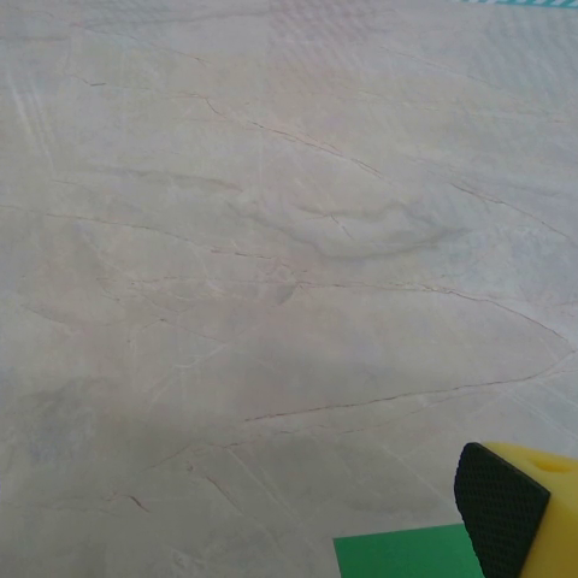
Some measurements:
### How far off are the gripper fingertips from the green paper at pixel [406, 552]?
6.9 cm

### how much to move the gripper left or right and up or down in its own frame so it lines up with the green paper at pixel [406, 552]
right: 4.9 cm, down: 4.6 cm

